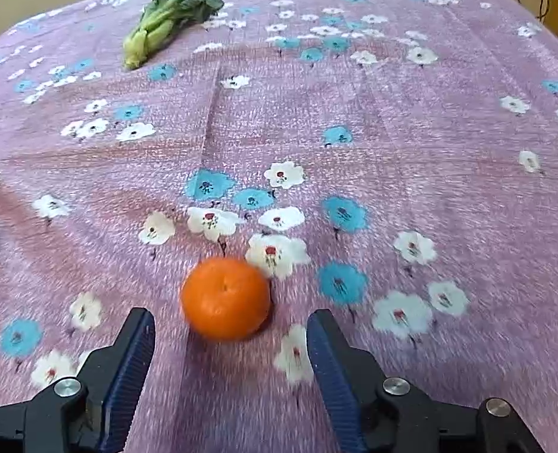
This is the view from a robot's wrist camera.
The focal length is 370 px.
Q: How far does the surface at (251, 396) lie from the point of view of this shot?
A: approximately 12.8 cm
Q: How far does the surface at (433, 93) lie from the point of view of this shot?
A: approximately 23.9 cm
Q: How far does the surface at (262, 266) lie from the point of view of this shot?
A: approximately 15.4 cm
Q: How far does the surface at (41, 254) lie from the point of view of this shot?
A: approximately 17.0 cm
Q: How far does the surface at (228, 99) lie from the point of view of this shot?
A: approximately 24.6 cm
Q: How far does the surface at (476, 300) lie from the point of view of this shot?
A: approximately 14.5 cm
